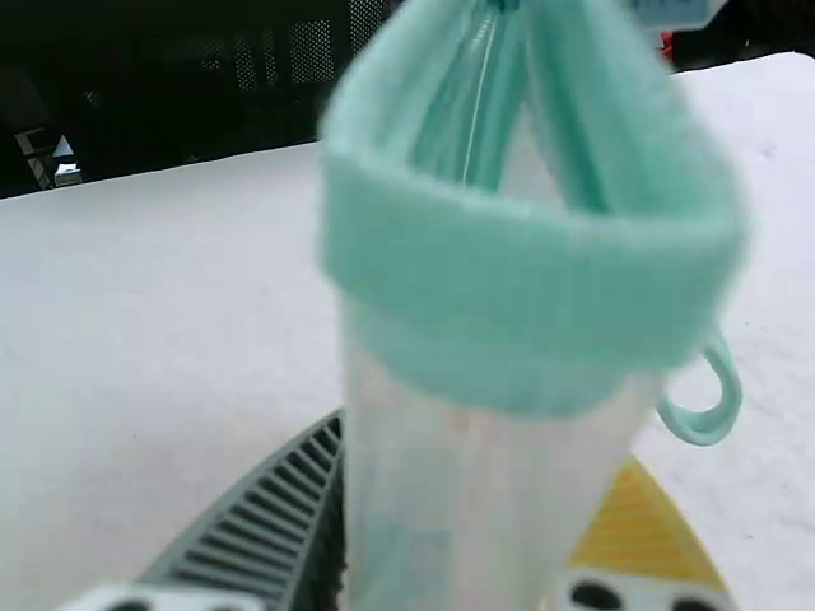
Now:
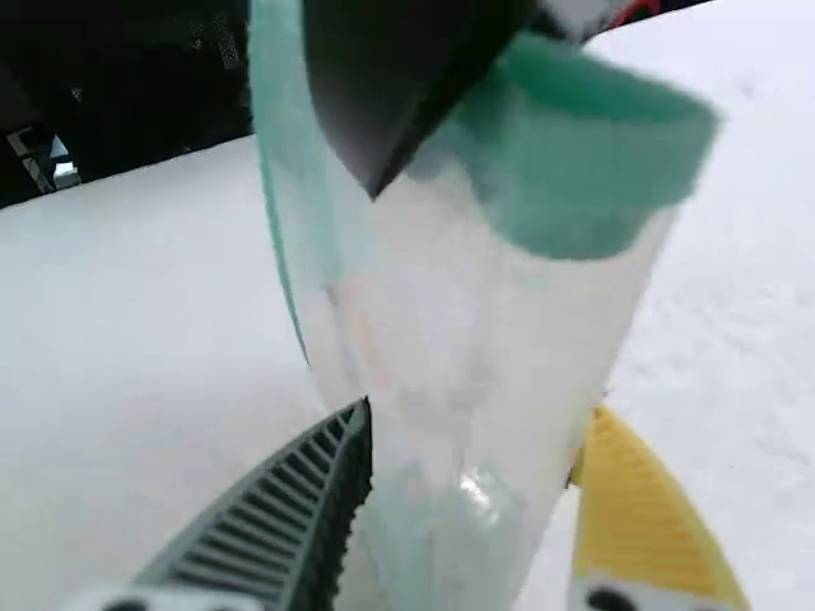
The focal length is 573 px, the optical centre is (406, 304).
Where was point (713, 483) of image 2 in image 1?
[730, 553]
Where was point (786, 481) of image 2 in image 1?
[807, 557]
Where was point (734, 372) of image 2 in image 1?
[753, 435]
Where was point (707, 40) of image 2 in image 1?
[728, 98]
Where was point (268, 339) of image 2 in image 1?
[263, 358]
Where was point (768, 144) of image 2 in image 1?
[789, 204]
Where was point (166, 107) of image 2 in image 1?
[180, 116]
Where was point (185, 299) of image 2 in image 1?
[179, 309]
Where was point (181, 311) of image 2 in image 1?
[174, 321]
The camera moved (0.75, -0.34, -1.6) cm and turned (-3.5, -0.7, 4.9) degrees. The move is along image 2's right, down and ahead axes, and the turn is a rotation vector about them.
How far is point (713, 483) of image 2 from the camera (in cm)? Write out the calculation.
Match in image 1: (730, 553)
Lens distortion: small
With the camera's turn undone = (730, 553) rotated by (3.5, 0.7, -4.9) degrees = (750, 486)
Shift in x = 750 - 713 = 37 px
Pixels from centre = 750 - 406 = 344 px
Depth = (focal length × move right - pixels from centre × move ahead) / shift = (573 × 0.75 - 344 × (-1.6)) / 37 = (429.75 - (-550.4)) / 37 = 980.15 / 37 = 26.5 cm
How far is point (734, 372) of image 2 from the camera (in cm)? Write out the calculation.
Match in image 1: (753, 435)
Lens distortion: small
With the camera's turn undone = (753, 435) rotated by (3.5, 0.7, -4.9) degrees = (767, 369)
Shift in x = 767 - 734 = 33 px
Pixels from centre = 767 - 406 = 361 px
Depth = (focal length × move right - pixels from centre × move ahead) / shift = (573 × 0.75 - 361 × (-1.6)) / 33 = (429.75 - (-577.6)) / 33 = 1007.35 / 33 = 30.5 cm
